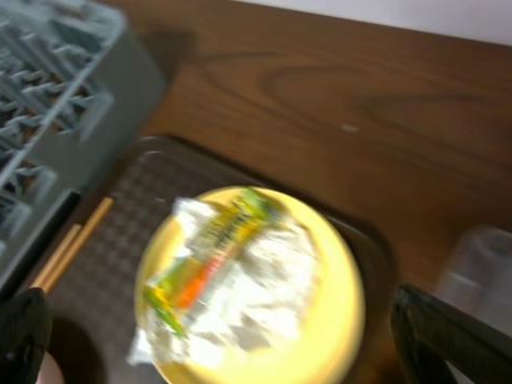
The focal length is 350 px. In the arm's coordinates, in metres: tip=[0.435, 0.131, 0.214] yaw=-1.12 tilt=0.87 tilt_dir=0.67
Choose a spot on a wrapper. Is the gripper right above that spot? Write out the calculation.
Wrapper: at (211, 251)
Spot straight below the gripper: (278, 332)
Gap right in the picture ~ -0.050 m
Gap up in the picture ~ 0.064 m
Picture right, in the arm's axes = (cos(yaw), sin(yaw)) = (cos(-1.12), sin(-1.12)) = (0.436, -0.900)
Picture up, in the arm's axes = (-sin(yaw), cos(yaw)) = (0.900, 0.436)
Move = gap right * picture right + gap up * picture up = -0.050 * (0.436, -0.900) + 0.064 * (0.900, 0.436) = (0.036, 0.073) m
Target = tip + move = (0.435, 0.131) + (0.036, 0.073) = (0.471, 0.204) m
Length of the move = sqrt(0.036**2 + 0.073**2) = 0.081 m
Lined up (within 0.02 m)? 0.081 >= 0.02, so no
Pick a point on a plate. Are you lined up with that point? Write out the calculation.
Plate: at (344, 319)
Spot straight below the gripper: (278, 332)
Gap right in the picture ~ 0.051 m
Gap up in the picture ~ 0.009 m
Picture right, in the arm's axes = (cos(yaw), sin(yaw)) = (cos(-1.12), sin(-1.12)) = (0.436, -0.900)
Picture up, in the arm's axes = (-sin(yaw), cos(yaw)) = (0.900, 0.436)
Move = gap right * picture right + gap up * picture up = 0.051 * (0.436, -0.900) + 0.009 * (0.900, 0.436) = (0.030, -0.042) m
Target = tip + move = (0.435, 0.131) + (0.030, -0.042) = (0.465, 0.089) m
Length of the move = sqrt(0.030**2 + (-0.042)**2) = 0.052 m
Lined up (within 0.02 m)? 0.052 >= 0.02, so no
